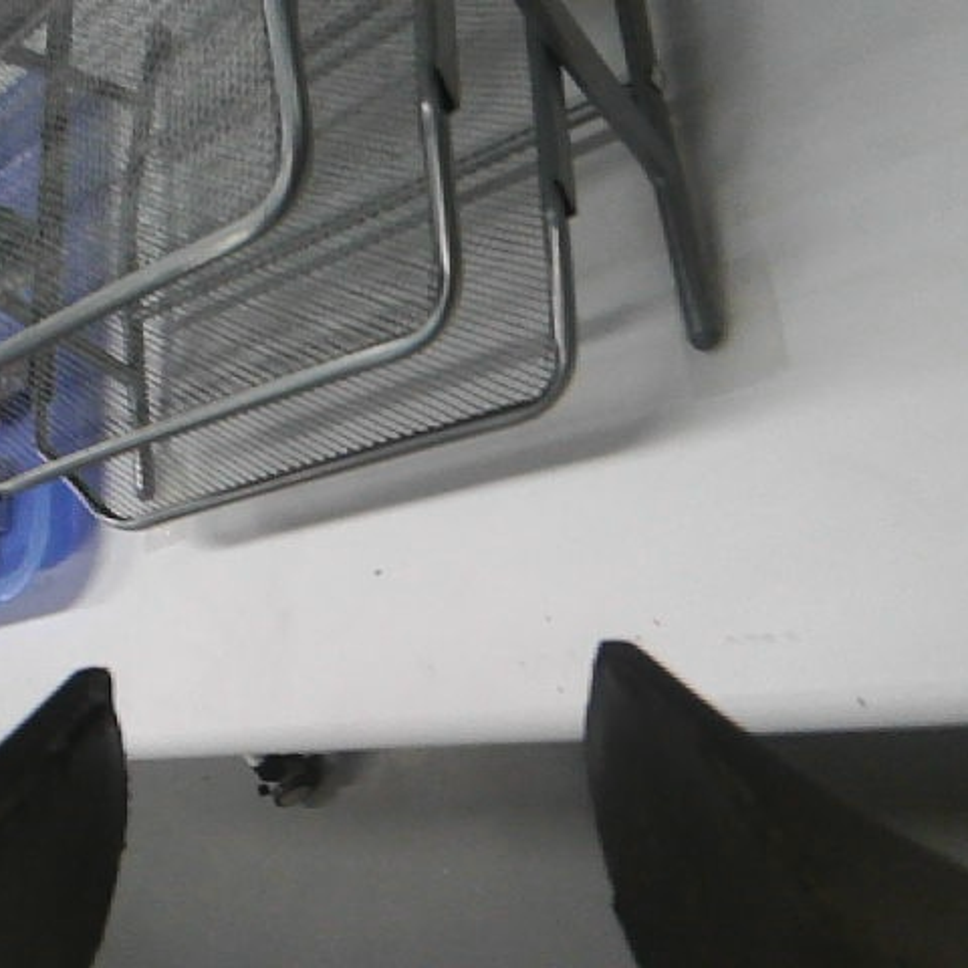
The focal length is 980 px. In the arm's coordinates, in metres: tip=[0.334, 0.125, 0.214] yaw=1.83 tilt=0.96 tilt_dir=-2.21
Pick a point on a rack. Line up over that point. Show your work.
Rack: pixel (309, 303)
Spot straight below the gripper: (852, 758)
Gap right in the picture: about -0.165 m
Gap up in the picture: about 0.185 m
Picture right, in the arm's axes = (cos(yaw), sin(yaw)) = (cos(1.83), sin(1.83)) = (-0.256, 0.967)
Picture up, in the arm's axes = (-sin(yaw), cos(yaw)) = (-0.967, -0.256)
Move = gap right * picture right + gap up * picture up = -0.165 * (-0.256, 0.967) + 0.185 * (-0.967, -0.256) = (-0.137, -0.207) m
New position = tip + move = (0.334, 0.125) + (-0.137, -0.207) = (0.197, -0.082) m
Length of the move = sqrt((-0.137)^2 + (-0.207)^2) = 0.248 m
Already lined up (within 0.02 m)? 0.248 >= 0.02, so no
